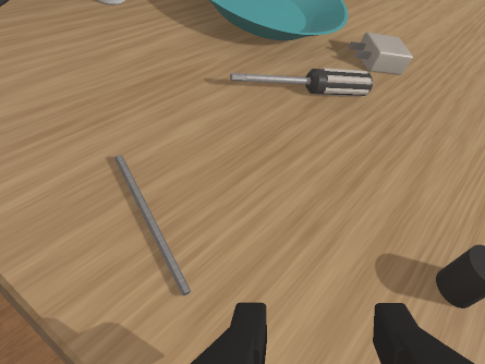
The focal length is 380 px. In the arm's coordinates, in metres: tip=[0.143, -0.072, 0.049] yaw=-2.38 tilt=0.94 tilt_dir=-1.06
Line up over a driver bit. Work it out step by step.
Driver bit: pixel (153, 227)
Spot straight below the gripper: (276, 362)
Gap right in the image ≈ -0.061 m
Gap up in the image ≈ 0.052 m
Image right, in the arm's axes = (cos(yaw), sin(yaw)) = (cos(-2.38), sin(-2.38)) = (-0.724, -0.690)
Image up, in the arm's axes = (-sin(yaw), cos(yaw)) = (0.690, -0.724)
Move = gap right × image right + gap up × image up = -0.061 × (-0.724, -0.690) + 0.052 × (0.690, -0.724) = (0.080, 0.004) m
Target = tip + move = (0.143, -0.072) + (0.080, 0.004) = (0.223, -0.068) m
Length of the move = √(0.080² + 0.004²) = 0.080 m
Already lined up (within 0.02 m)? 0.080 ≥ 0.02, so no
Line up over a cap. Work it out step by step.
Cap: pixel (473, 277)
Spot straight below the gripper: (276, 362)
Gap right in the image ≈ 0.093 m
Gap up in the image ≈ 0.044 m
Image right, in the arm's axes = (cos(yaw), sin(yaw)) = (cos(-2.38), sin(-2.38)) = (-0.724, -0.690)
Image up, in the arm's axes = (-sin(yaw), cos(yaw)) = (0.690, -0.724)
Move = gap right × image right + gap up × image up = 0.093 × (-0.724, -0.690) + 0.044 × (0.690, -0.724) = (-0.037, -0.096) m
Target = tip + move = (0.143, -0.072) + (-0.037, -0.096) = (0.106, -0.168) m
Length of the move = √((-0.037)² + (-0.096)²) = 0.103 m
Already lined up (within 0.02 m)? 0.103 ≥ 0.02, so no
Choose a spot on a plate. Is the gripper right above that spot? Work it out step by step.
Plate: pixel (282, 13)
Spot straight below the gripper: (276, 362)
Gap right in the image ≈ -0.001 m
Gap up in the image ≈ 0.298 m
Image right, in the arm's axes = (cos(yaw), sin(yaw)) = (cos(-2.38), sin(-2.38)) = (-0.724, -0.690)
Image up, in the arm's axes = (-sin(yaw), cos(yaw)) = (0.690, -0.724)
Move = gap right × image right + gap up × image up = -0.001 × (-0.724, -0.690) + 0.298 × (0.690, -0.724) = (0.206, -0.215) m
Target = tip + move = (0.143, -0.072) + (0.206, -0.215) = (0.349, -0.287) m
Length of the move = √(0.206² + (-0.215)²) = 0.298 m
Lined up (within 0.02 m)? 0.298 ≥ 0.02, so no
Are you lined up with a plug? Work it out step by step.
Plug: pixel (382, 53)
Spot straight below the gripper: (276, 362)
Gap right in the image ≈ 0.082 m
Gap up in the image ≈ 0.252 m
Image right, in the arm's axes = (cos(yaw), sin(yaw)) = (cos(-2.38), sin(-2.38)) = (-0.724, -0.690)
Image up, in the arm's axes = (-sin(yaw), cos(yaw)) = (0.690, -0.724)
Move = gap right × image right + gap up × image up = 0.082 × (-0.724, -0.690) + 0.252 × (0.690, -0.724) = (0.115, -0.239) m
Target = tip + move = (0.143, -0.072) + (0.115, -0.239) = (0.258, -0.311) m
Length of the move = √(0.115² + (-0.239)²) = 0.265 m
Lined up (within 0.02 m)? 0.265 ≥ 0.02, so no
